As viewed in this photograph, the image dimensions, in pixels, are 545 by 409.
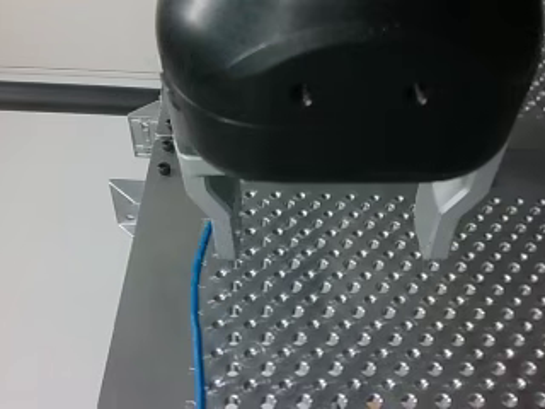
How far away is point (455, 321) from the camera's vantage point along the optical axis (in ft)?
1.088

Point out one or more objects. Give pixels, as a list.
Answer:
- blue cable (195, 324)

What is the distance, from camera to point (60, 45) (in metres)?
1.427

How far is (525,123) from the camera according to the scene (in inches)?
19.87

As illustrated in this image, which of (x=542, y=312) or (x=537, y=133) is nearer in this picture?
(x=542, y=312)

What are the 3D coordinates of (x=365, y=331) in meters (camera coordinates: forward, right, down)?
(0.322, 0.059, 0.080)

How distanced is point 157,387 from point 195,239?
113mm

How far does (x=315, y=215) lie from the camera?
0.395 m

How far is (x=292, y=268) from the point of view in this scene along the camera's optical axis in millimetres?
359

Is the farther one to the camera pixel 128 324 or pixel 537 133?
pixel 537 133

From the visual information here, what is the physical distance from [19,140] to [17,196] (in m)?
0.079

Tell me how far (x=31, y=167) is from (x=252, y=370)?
12.73 inches

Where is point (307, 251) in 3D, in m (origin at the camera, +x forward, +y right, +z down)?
(0.370, 0.025, 0.034)

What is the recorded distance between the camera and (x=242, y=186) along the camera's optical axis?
1.355 feet

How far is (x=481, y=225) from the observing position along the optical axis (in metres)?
0.397

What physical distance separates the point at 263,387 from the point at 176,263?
0.108m

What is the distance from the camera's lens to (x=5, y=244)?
1.445 feet

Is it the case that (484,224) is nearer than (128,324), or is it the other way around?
(128,324)
